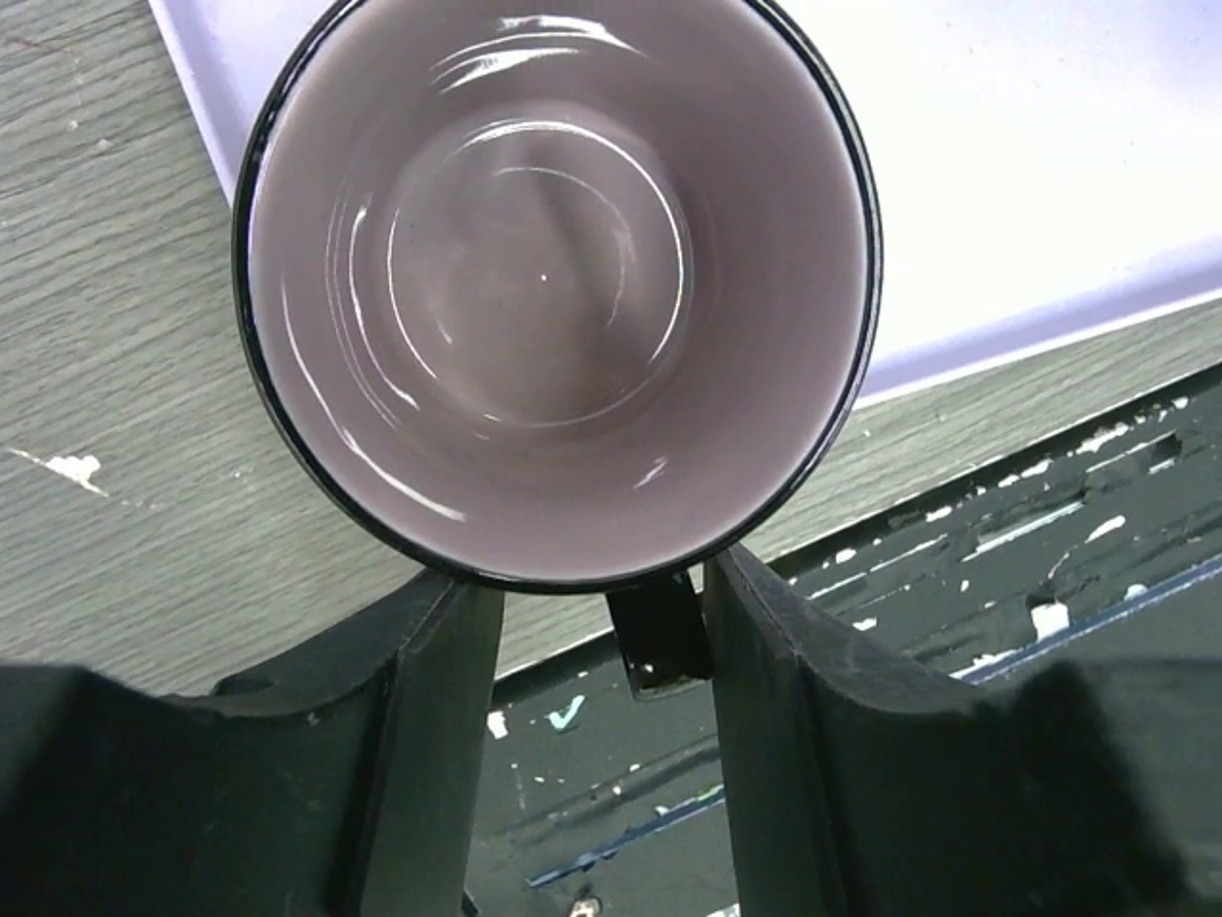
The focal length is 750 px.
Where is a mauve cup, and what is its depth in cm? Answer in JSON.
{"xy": [558, 247], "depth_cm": 14.6}
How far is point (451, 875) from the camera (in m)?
0.105
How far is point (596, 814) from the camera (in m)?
0.232
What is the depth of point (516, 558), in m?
0.114
